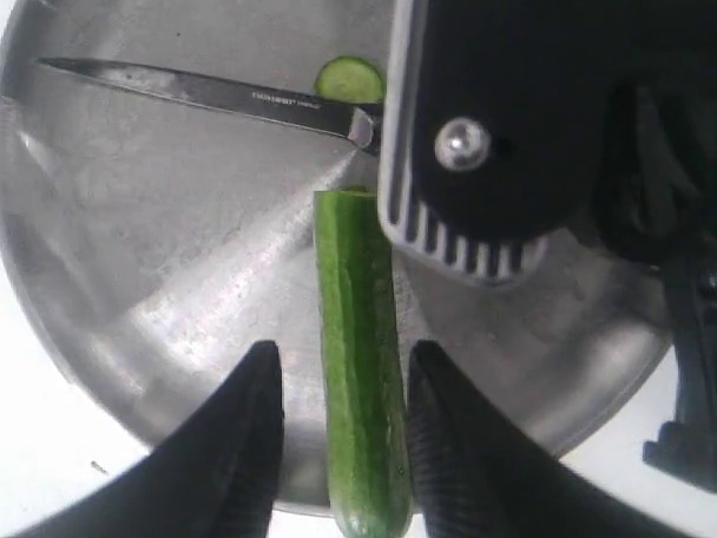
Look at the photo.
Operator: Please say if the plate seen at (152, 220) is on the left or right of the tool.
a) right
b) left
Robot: b
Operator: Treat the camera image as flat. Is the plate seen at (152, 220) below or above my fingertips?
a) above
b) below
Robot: a
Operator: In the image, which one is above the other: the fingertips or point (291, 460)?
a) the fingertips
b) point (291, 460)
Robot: a
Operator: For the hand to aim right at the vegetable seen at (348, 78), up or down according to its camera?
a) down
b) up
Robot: b
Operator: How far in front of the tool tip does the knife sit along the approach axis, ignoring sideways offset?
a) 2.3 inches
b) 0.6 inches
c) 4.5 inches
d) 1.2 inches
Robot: c
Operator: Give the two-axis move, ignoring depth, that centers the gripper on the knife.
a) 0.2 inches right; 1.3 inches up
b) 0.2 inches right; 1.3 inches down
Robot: a
